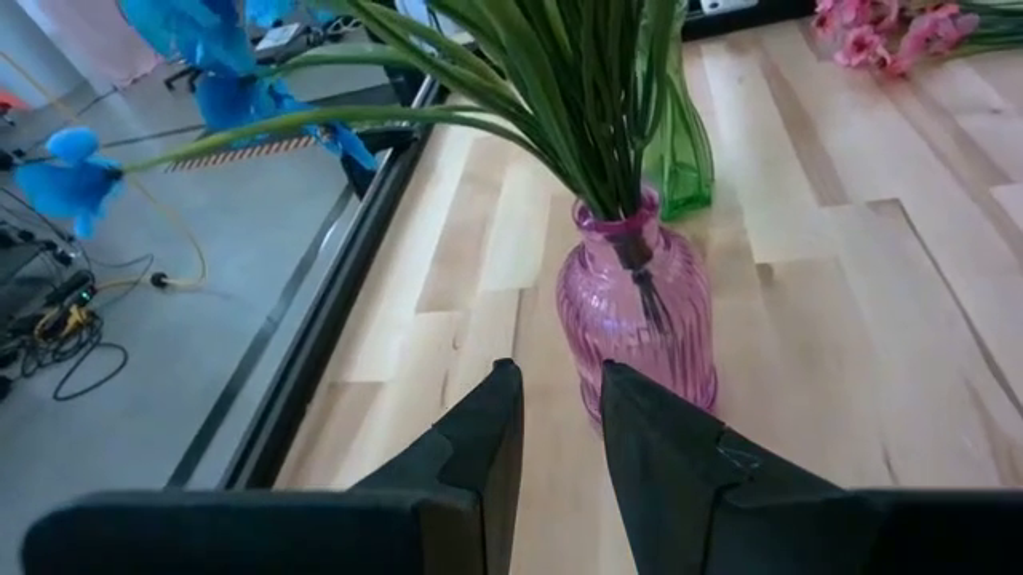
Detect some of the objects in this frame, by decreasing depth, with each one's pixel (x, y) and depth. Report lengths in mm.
1. yellow cable: [79, 317], 2139 mm
2. pink artificial flower: [823, 24], 429 mm
3. pink artificial flower: [862, 47], 406 mm
4. pink artificial flower: [939, 31], 383 mm
5. green glass vase: [678, 160], 348 mm
6. pink glass vase: [633, 291], 188 mm

